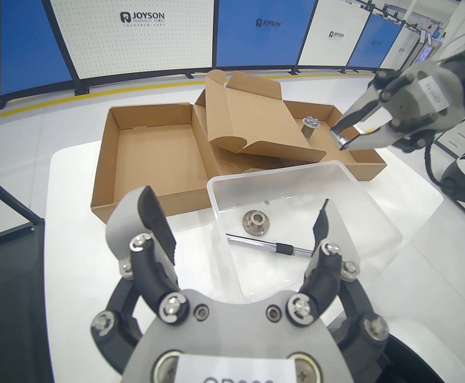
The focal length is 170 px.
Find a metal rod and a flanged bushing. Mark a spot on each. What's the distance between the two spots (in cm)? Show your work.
Metal rod: pixel (269, 246), depth ≈ 33.5 cm
Flanged bushing: pixel (256, 221), depth ≈ 36.2 cm
Difference in the image plane ≈ 5.0 cm
Depth difference = 36.2 - 33.5 = 2.7 cm
Straight-line distance = √(difference in the image plane² + depth difference²) = √(5.0² + 2.7²) = 5.7 cm
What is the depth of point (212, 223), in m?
0.361
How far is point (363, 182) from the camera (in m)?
0.489
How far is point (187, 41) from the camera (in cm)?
166.1
